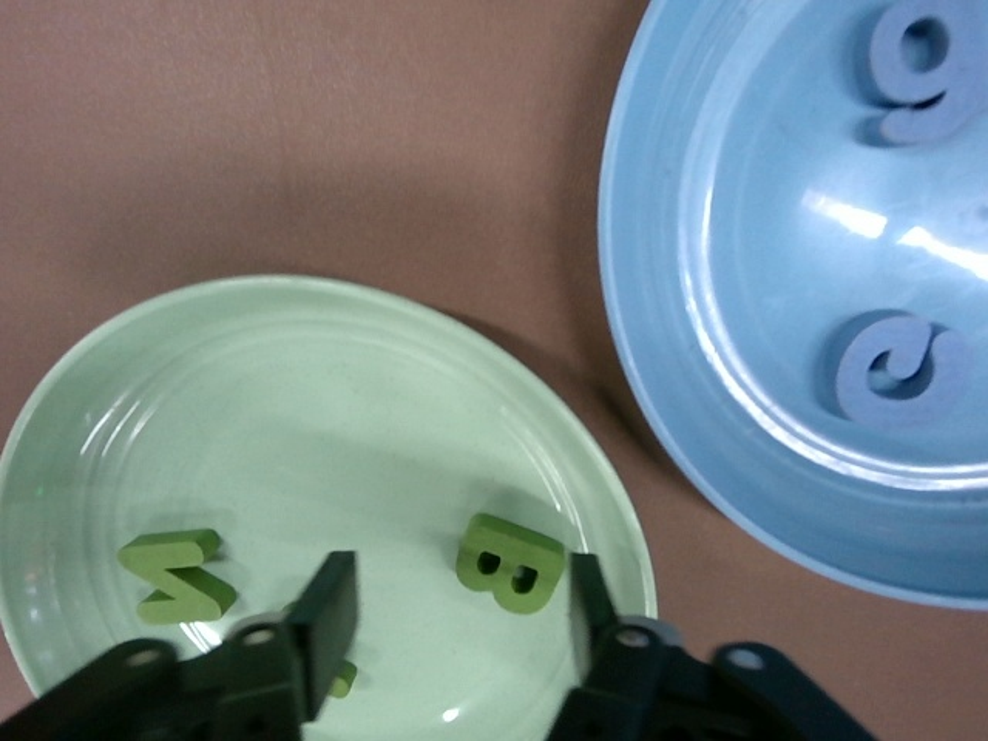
For alignment with the blue plate at (769, 230), how should the TCP move across and up or down in its own frame? No need to be exact. Tell me briefly.
Answer: Adjust 8 cm to the right and 10 cm up.
How far is the green plate at (306, 417) displaced sideways from the gripper fingers? No need to be exact. Tell me briefly.
Answer: Should be 5 cm to the left.
The green plate at (306, 417) - up or down from the gripper's centerline in the wrist image? Tell me briefly.
Answer: Looks like up.
How far must you still advance to be level with the green plate at (306, 417)? No need to be exact. Tell me briefly.
Answer: The green plate at (306, 417) is 2 cm ahead.
